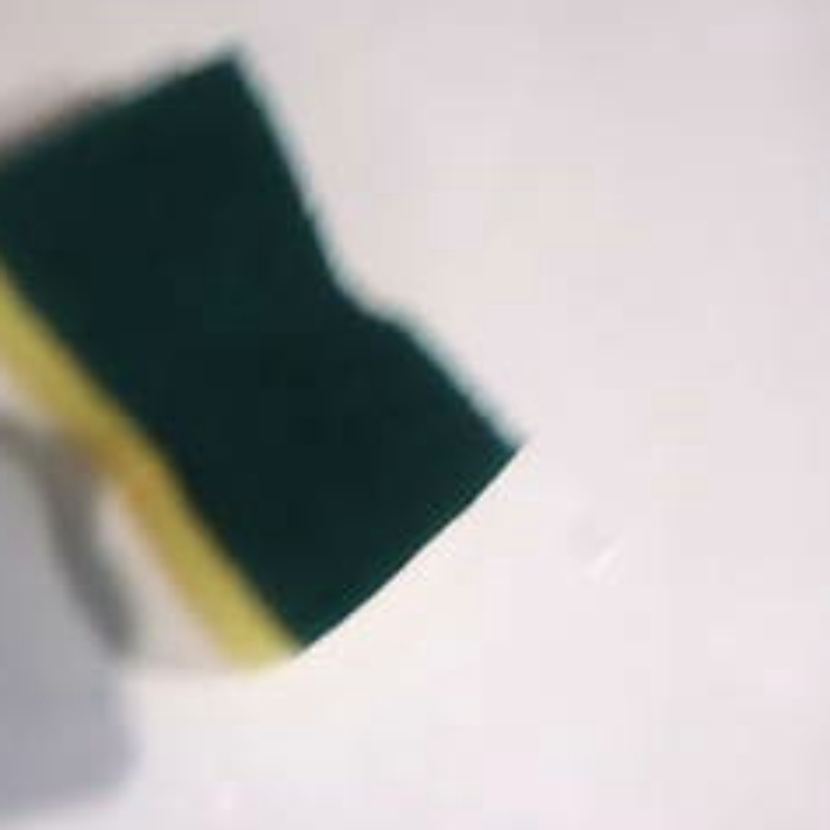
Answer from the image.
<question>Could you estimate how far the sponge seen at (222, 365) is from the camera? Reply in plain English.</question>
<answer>The distance between the lens and the sponge seen at (222, 365) is 29.5 cm.</answer>
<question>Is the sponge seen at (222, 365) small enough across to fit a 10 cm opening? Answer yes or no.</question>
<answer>yes</answer>
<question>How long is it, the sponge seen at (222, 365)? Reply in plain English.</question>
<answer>The length of the sponge seen at (222, 365) is about 10.3 cm.</answer>
